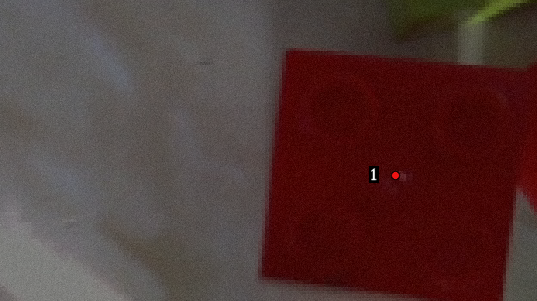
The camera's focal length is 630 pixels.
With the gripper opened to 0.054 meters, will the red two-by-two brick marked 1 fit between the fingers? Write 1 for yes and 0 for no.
1

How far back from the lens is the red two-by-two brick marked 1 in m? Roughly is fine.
0.08 meters

